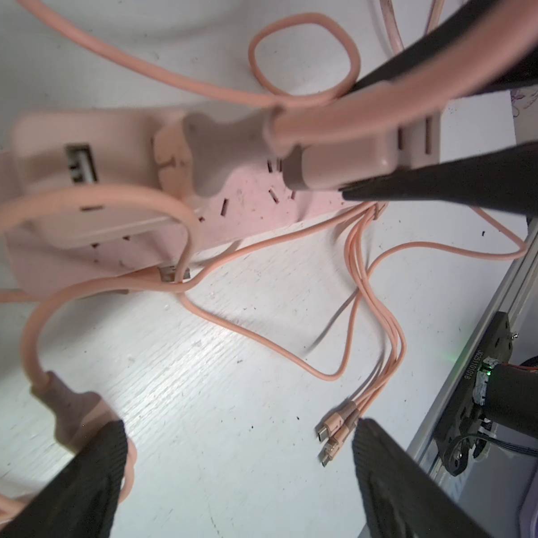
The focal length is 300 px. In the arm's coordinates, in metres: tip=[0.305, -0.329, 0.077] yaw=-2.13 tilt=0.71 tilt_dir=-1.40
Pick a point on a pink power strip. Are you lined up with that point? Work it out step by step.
Pink power strip: pixel (254, 206)
Where the gripper would land if it went straight down: (170, 370)
Offset right in the picture ≈ 0.030 m
Offset up in the picture ≈ 0.074 m
Picture right, in the arm's axes = (cos(yaw), sin(yaw)) = (cos(-2.13), sin(-2.13)) = (-0.531, -0.848)
Picture up, in the arm's axes = (-sin(yaw), cos(yaw)) = (0.848, -0.531)
Move = offset right * picture right + offset up * picture up = 0.030 * (-0.531, -0.848) + 0.074 * (0.848, -0.531) = (0.047, -0.065) m
Target = tip + move = (0.305, -0.329) + (0.047, -0.065) = (0.352, -0.394) m
Length of the move = sqrt(0.047^2 + (-0.065)^2) = 0.080 m
Lined up (within 0.02 m)? 0.080 >= 0.02, so no
